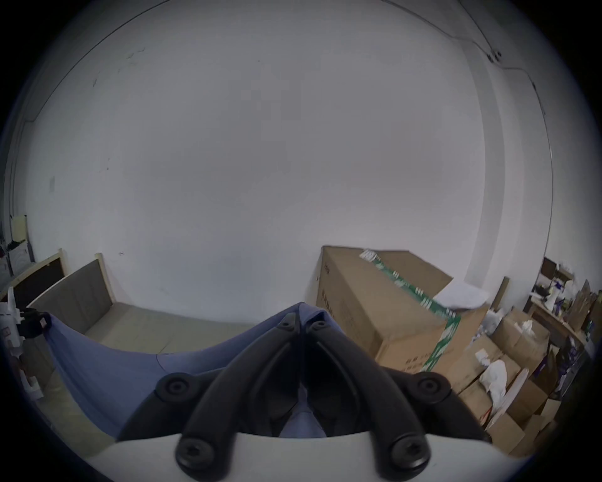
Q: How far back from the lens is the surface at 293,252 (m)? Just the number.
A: 0.892
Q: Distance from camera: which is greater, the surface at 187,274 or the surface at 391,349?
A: surface at 187,274
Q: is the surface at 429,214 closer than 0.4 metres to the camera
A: no
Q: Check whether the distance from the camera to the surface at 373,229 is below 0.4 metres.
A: no
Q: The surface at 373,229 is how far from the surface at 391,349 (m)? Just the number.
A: 0.678
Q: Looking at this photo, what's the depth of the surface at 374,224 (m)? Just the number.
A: 0.905
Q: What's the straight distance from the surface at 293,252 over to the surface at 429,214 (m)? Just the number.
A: 0.886
